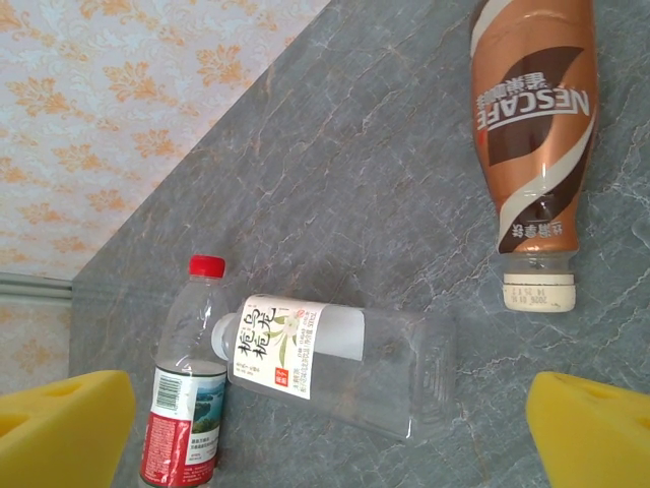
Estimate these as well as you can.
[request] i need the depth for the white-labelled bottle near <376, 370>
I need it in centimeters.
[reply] Around 21 cm
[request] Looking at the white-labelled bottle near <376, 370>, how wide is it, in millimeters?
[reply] Around 64 mm
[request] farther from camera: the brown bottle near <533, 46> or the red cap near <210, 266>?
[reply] The red cap
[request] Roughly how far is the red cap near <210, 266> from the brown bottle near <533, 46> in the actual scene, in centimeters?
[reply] Around 29 cm
